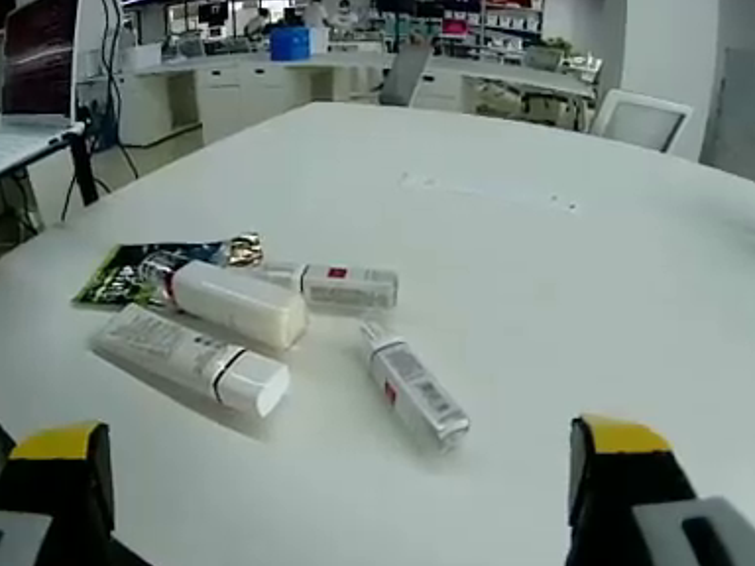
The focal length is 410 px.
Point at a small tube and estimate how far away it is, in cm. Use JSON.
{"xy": [433, 419], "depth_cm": 22.2}
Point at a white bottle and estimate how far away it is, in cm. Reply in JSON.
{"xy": [140, 340], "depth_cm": 29.4}
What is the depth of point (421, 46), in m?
2.03
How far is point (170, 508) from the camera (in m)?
0.19
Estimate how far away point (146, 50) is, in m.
3.14
